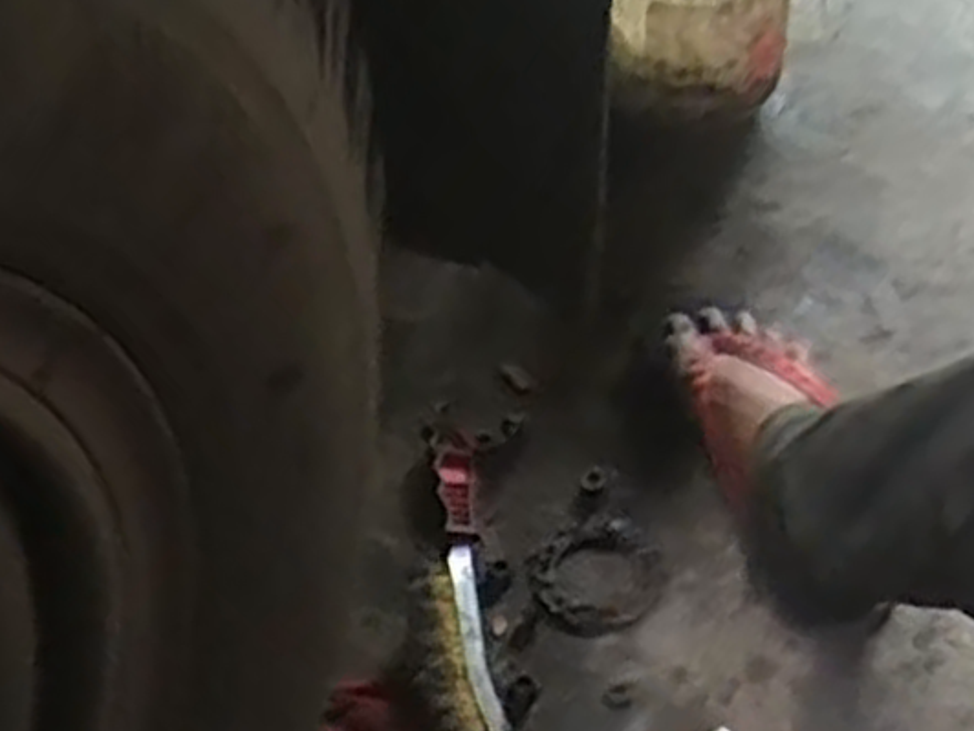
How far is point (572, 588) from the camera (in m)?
0.890
